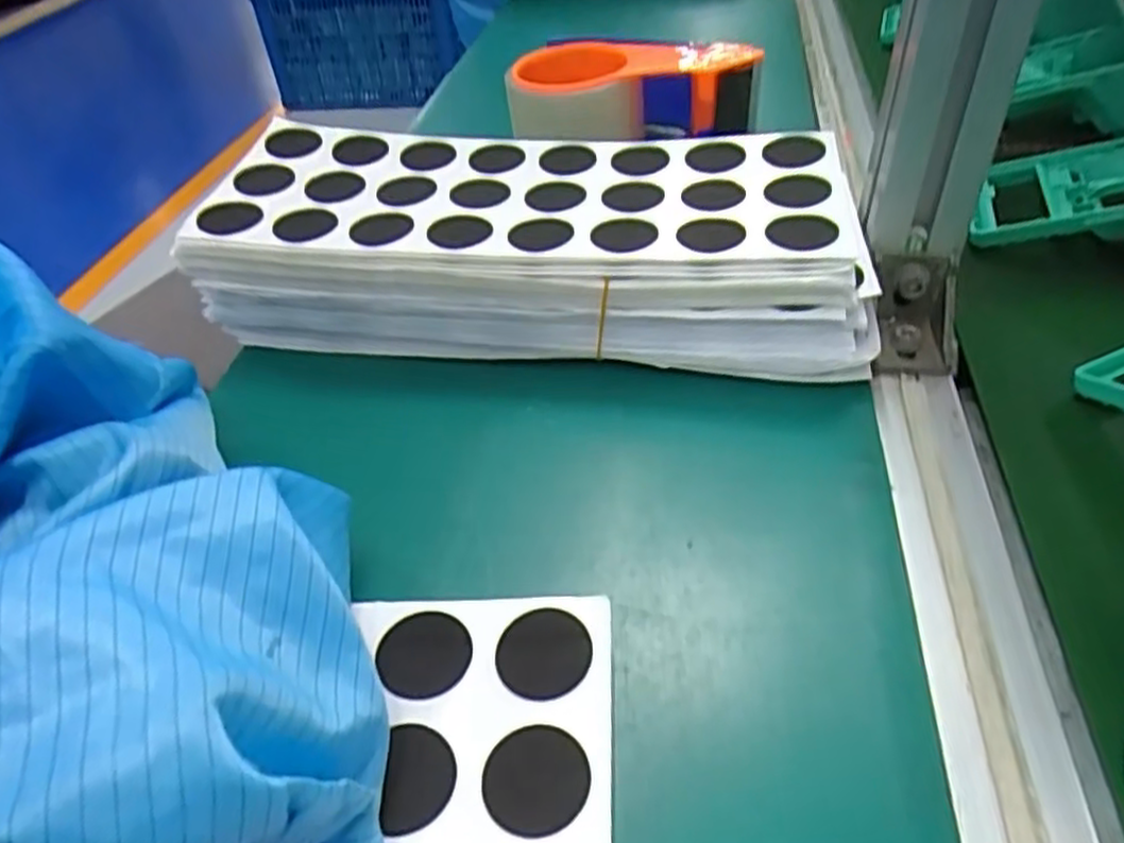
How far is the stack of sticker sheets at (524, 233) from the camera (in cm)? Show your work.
Endpoints: (174, 241), (869, 258)
True size ≈ 34.5 cm
Apparent size = √((869 - 174)² + (258 - 241)²) = 695 px
Focal length ≈ 780 px
Distance from the camera = focal length · true size / apparent size = 780 · 34.5 / 695 = 38.7 cm
